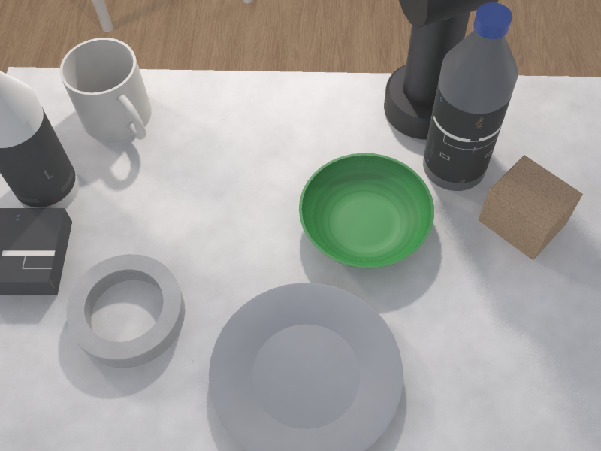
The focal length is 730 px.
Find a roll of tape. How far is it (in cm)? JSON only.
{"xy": [109, 278], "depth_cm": 72.3}
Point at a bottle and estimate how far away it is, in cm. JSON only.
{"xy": [471, 102], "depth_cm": 66.0}
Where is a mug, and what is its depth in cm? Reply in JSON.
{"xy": [102, 74], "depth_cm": 84.3}
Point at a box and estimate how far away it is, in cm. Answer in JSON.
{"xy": [529, 207], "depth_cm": 70.2}
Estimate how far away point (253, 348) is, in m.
0.69
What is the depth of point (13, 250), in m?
0.73
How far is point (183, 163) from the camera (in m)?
0.81
